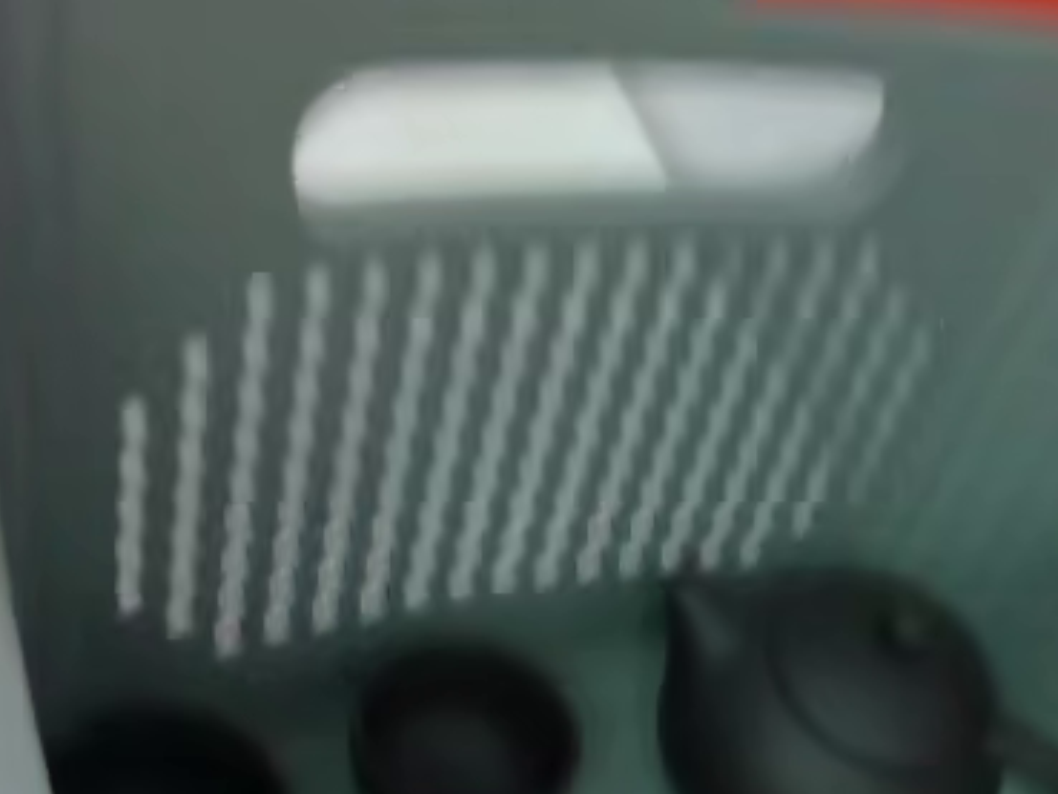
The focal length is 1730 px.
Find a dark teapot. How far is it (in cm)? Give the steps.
Position in the image: (844, 746)
Opposite edges: (660, 732), (1033, 732)
Size in pixels = 1033 - 660 = 373 px
Actual size: about 8.5 cm
Distance from the camera = focal length * actual size / size in pixels = 1730 * 8.5 / 373 = 39.4 cm
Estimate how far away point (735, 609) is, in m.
0.372
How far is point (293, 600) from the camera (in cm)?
34.5
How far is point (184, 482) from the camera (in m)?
0.306
